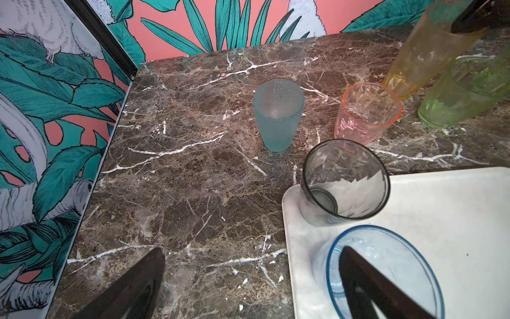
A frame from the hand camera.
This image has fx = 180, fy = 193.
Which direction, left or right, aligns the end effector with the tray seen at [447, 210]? right
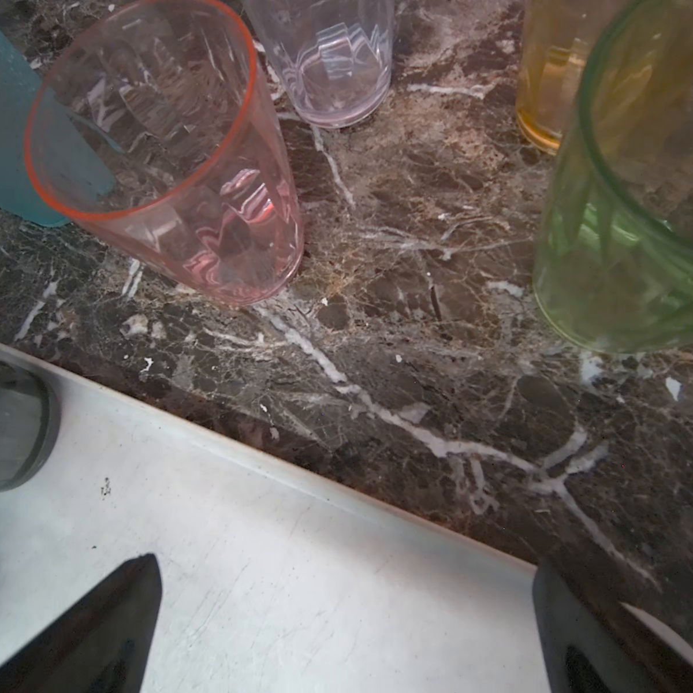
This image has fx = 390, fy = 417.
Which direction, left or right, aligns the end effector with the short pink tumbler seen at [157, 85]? left
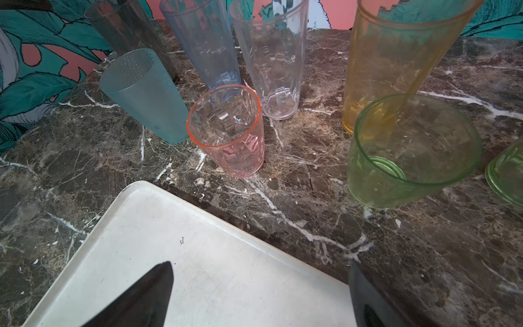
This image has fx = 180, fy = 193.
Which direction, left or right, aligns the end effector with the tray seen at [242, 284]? left
